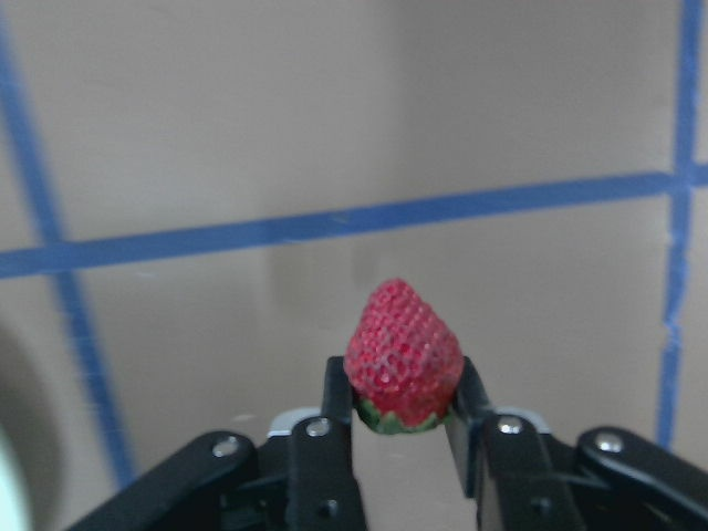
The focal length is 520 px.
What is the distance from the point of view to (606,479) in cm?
9.9

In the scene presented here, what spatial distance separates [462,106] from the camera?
0.603 feet

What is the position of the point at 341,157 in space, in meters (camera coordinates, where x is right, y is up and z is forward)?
(-0.008, 0.037, 0.182)

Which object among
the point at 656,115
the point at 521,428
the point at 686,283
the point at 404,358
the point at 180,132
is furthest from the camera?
the point at 686,283

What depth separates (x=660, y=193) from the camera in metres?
0.205

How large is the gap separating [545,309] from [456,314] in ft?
0.125

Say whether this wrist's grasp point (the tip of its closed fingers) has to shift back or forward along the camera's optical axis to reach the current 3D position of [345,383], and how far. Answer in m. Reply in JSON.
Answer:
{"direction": "back", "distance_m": 0.022}

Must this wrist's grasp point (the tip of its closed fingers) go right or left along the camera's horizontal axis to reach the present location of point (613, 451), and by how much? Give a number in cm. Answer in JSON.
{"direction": "right", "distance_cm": 3.8}

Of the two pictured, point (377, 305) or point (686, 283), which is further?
point (686, 283)

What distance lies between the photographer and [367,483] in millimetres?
222

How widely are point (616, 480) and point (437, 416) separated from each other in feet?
0.156

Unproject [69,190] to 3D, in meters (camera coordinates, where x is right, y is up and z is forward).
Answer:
(-0.098, 0.024, 0.172)

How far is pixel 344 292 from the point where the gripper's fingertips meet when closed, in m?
0.050

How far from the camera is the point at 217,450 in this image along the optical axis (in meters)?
0.104

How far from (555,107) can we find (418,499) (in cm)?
17.2

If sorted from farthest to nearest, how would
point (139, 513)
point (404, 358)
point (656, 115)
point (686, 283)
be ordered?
point (686, 283) → point (656, 115) → point (404, 358) → point (139, 513)

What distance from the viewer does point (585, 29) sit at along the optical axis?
0.599 ft

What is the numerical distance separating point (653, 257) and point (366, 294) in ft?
0.392

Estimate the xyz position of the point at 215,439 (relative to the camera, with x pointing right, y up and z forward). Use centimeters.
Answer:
(-3.0, -3.6, 10.7)

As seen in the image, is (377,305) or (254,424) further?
(254,424)

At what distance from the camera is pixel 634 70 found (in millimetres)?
189

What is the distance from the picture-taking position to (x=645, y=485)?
0.304ft

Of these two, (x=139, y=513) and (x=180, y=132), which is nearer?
(x=139, y=513)

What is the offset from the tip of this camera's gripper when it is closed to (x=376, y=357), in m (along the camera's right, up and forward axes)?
(-0.008, 0.013, -0.021)

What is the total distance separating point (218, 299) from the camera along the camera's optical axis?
0.624 feet

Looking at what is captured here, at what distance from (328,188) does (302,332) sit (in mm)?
56

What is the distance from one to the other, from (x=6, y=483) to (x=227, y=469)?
0.406 feet
